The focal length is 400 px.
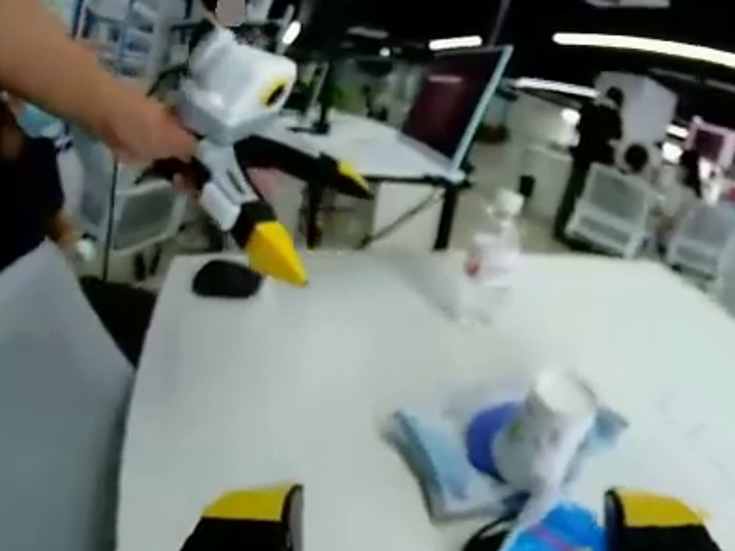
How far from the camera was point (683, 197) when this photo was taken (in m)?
2.154

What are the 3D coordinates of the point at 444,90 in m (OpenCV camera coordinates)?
(0.137, -0.376, 0.727)

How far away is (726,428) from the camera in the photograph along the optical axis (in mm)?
324

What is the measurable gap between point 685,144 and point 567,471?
366.9cm

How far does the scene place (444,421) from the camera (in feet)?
1.077

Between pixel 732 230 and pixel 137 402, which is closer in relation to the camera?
pixel 137 402

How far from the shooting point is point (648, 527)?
0.059 meters

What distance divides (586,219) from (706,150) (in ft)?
4.848

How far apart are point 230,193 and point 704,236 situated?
2.998m

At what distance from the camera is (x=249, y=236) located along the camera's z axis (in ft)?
0.830

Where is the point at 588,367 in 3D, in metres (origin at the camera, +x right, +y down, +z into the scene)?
(0.276, 0.114, 0.435)

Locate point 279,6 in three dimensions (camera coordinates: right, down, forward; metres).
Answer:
(-1.204, -3.179, 3.846)

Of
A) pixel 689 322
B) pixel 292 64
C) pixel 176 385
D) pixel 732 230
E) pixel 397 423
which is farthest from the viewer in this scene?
pixel 732 230

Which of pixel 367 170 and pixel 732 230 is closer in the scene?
pixel 367 170

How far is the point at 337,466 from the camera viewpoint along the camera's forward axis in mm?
286

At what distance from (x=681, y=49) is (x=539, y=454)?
15.729ft

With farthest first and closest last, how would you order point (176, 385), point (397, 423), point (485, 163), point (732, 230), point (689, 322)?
point (485, 163) > point (732, 230) > point (689, 322) > point (176, 385) > point (397, 423)

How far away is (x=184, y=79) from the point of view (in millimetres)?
246

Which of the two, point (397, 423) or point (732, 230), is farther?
point (732, 230)

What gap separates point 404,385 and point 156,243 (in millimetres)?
1341

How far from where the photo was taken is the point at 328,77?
135.2cm

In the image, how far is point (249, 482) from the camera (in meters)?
0.262

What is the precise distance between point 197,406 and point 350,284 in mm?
291
